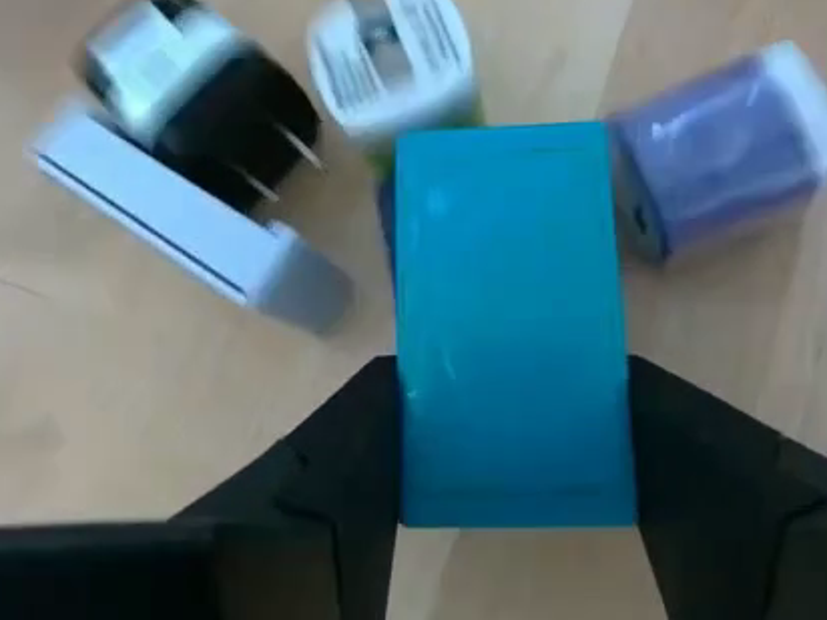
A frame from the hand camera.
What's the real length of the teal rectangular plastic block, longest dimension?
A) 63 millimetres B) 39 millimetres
A)
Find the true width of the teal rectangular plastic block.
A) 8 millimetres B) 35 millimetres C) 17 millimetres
B)
